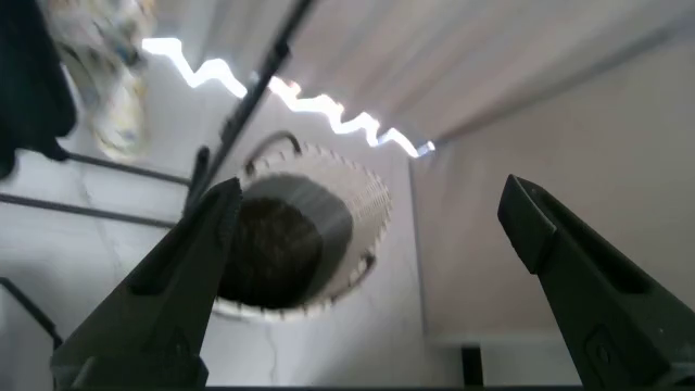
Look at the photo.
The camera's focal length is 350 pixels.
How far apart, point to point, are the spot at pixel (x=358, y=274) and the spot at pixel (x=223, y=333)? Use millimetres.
A straight line from the spot at pixel (x=358, y=274) to the spot at pixel (x=223, y=333) would be 516 mm long.
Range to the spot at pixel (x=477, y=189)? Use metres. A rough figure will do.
The z-distance from the camera to the spot at pixel (x=477, y=189) is 1.34 m.
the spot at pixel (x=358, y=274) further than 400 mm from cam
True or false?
True
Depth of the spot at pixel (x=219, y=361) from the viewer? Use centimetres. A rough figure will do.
Looking through the camera, the spot at pixel (x=219, y=361) is about 96 cm away.
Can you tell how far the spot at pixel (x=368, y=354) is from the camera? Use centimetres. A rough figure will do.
The range from the camera to the spot at pixel (x=368, y=354) is 121 cm.
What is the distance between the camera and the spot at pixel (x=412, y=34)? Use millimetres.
The spot at pixel (x=412, y=34) lies at roughly 1063 mm from the camera.
